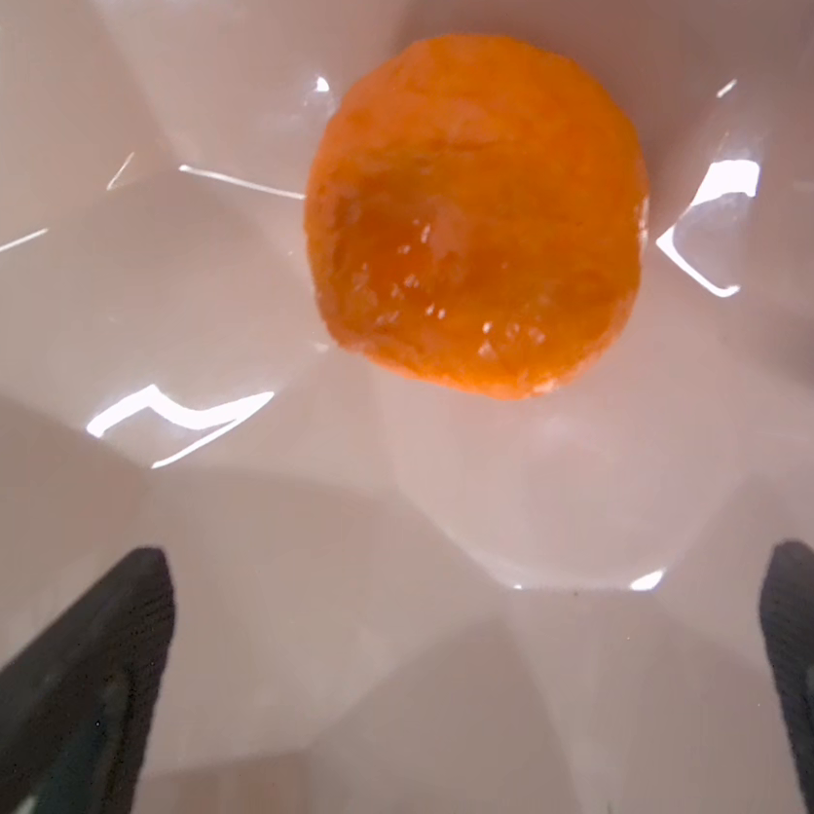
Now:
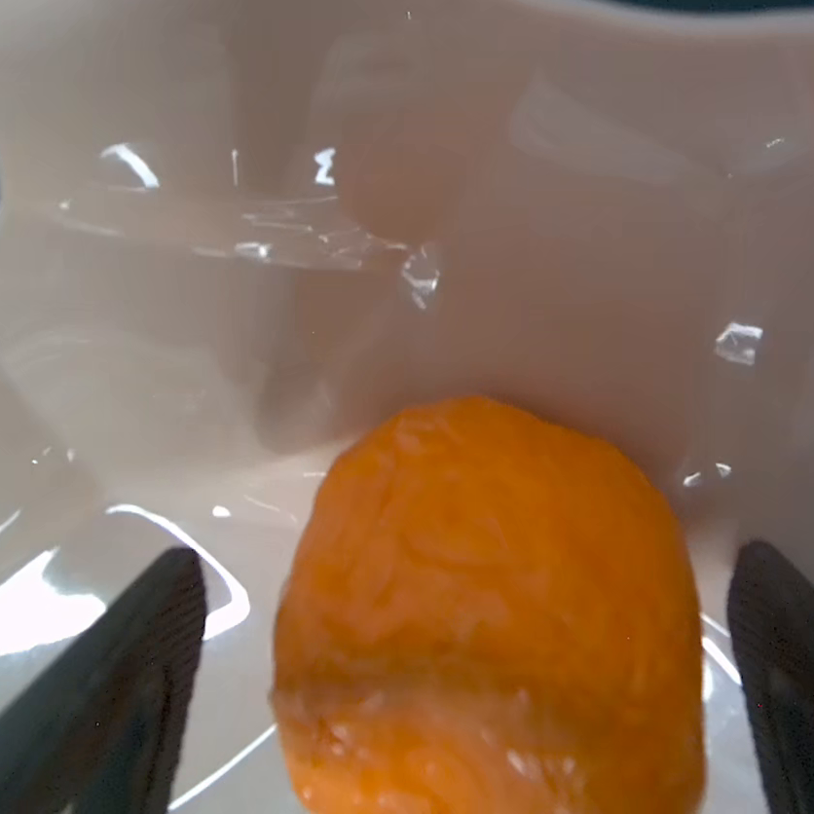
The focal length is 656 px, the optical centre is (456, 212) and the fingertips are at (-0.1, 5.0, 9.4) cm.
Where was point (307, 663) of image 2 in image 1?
[334, 170]
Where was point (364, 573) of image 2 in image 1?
[381, 107]
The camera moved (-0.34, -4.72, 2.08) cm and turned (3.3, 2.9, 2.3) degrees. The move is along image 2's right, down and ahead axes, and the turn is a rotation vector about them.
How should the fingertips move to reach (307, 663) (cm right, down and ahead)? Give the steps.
In image 1: (334, 170)
Lens distortion: small
Corrected for the turn = (334, 170) rotated by (-3.3, -2.9, -2.3) degrees = (299, 213)
Parallax in y = 213 - 663 = -450 px
Pixels from centre = 213 - 212 = 1 px
Depth = (focal length * move down - pixels from centre * move ahead) / parallax = (656 * (-4.72) - 1 * 2.08) / (-450) = (-3096.32 - 2.08) / (-450) = -3098.4 / (-450) = 6.9 cm
Right of the camera ≈ -1.6 cm
Down from the camera ≈ 4.5 cm
From the fingertips = (right, down, depth) - fingertips = (-1.6, 4.5, 6.9) - (-0.1, 5.0, 9.4) = (-1.5, -0.5, -2.5) cm
Between the fingers? maybe
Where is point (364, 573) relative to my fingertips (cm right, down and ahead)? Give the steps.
In image 1: (381, 107)
Lens distortion: small
Corrected for the turn = (381, 107) rotated by (-3.3, -2.9, -2.3) degrees = (344, 149)
Parallax in y = 149 - 573 = -424 px
Pixels from centre = 149 - 212 = -63 px
Depth = (focal length * move down - pixels from centre * move ahead) / parallax = (656 * (-4.72) - (-63) * 2.08) / (-424) = (-3096.32 - (-131.04)) / (-424) = -2965.28 / (-424) = 7.0 cm
Right of the camera ≈ -1.0 cm
Down from the camera ≈ 3.6 cm
From the fingertips = (right, down, depth) - fingertips = (-1.0, 3.6, 7.0) - (-0.1, 5.0, 9.4) = (-0.9, -1.4, -2.4) cm
Between the fingers? no
